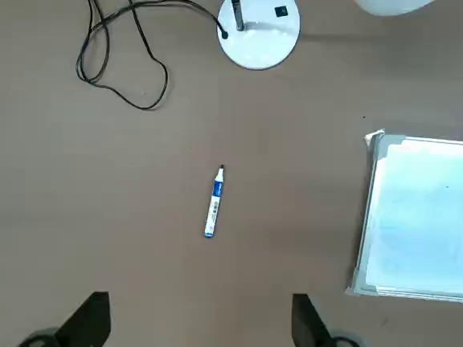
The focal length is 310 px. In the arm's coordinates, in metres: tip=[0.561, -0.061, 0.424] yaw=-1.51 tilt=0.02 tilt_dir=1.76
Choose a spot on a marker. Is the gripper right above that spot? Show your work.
Marker: at (215, 202)
Going straight down, the gripper lands at: (223, 195)
Offset right in the image: about -0.014 m
Offset up in the image: about -0.011 m
Image right, in the arm's axes = (cos(yaw), sin(yaw)) = (cos(-1.51), sin(-1.51)) = (0.061, -0.998)
Image up, in the arm's axes = (-sin(yaw), cos(yaw)) = (0.998, 0.061)
Move = offset right * image right + offset up * image up = -0.014 * (0.061, -0.998) + (-0.011) * (0.998, 0.061) = (-0.012, 0.013) m
Target = tip + move = (0.561, -0.061) + (-0.012, 0.013) = (0.549, -0.048) m
Distance to move = sqrt((-0.012)^2 + 0.013^2) = 0.018 m
Lined up (within 0.02 m)? 0.018 < 0.02, so yes
